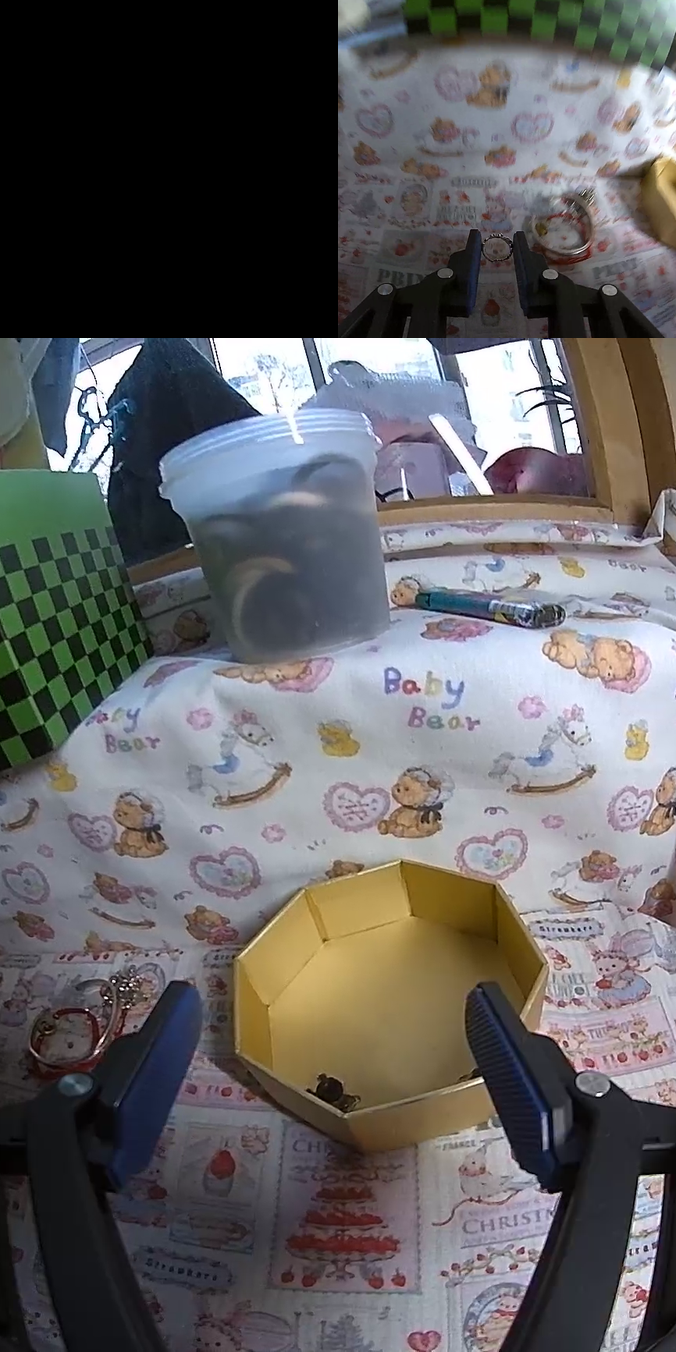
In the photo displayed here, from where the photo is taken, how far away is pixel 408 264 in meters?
0.124

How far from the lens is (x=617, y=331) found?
0.040 m

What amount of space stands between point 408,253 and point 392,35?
0.528 ft

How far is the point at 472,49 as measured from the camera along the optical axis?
0.356 feet

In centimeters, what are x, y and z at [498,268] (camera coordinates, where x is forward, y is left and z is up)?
(13.5, 0.6, -7.4)

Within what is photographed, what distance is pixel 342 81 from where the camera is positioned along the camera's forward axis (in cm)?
10.0

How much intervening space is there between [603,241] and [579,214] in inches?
1.46

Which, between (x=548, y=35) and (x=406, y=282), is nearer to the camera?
(x=548, y=35)

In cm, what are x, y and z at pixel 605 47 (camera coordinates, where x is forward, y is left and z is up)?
(9.4, -6.2, 7.7)

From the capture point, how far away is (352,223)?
14.0 centimetres

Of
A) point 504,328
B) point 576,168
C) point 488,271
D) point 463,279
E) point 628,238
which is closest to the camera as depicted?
point 463,279

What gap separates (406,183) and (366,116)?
8.1 cm

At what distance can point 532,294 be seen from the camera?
0.067 m

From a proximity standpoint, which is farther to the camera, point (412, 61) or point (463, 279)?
point (412, 61)

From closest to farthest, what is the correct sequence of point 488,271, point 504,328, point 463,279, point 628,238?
point 463,279, point 504,328, point 488,271, point 628,238

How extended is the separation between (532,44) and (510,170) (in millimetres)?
124

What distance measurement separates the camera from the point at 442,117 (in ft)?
0.466

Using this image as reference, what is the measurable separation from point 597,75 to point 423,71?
126mm

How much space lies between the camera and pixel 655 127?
0.172 meters

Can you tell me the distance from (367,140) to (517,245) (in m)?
0.152

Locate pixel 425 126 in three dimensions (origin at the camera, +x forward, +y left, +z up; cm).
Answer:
(14.5, 6.4, 3.5)

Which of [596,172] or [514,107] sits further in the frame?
[596,172]

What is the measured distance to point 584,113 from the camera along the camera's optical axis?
0.513 ft
